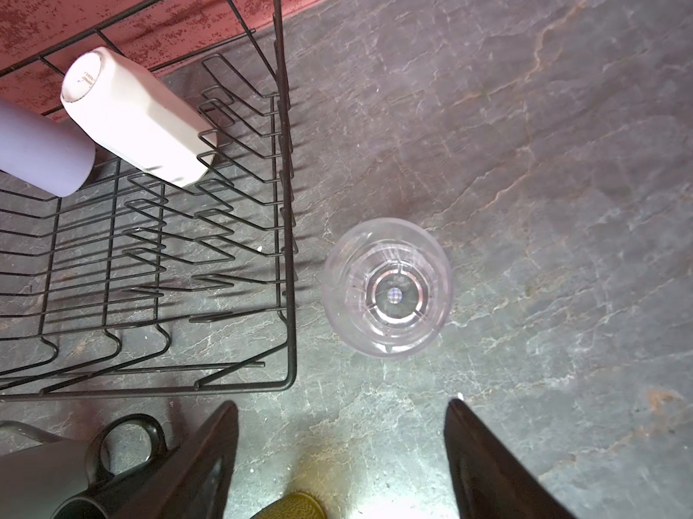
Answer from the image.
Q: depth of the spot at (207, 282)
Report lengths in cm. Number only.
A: 32.9
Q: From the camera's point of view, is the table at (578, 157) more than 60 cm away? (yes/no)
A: no
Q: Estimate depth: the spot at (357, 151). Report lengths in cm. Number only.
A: 30.8
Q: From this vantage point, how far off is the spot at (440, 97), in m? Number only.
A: 0.294
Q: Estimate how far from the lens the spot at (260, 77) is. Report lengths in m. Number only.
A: 0.362
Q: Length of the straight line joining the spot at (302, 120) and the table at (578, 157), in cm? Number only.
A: 27.0
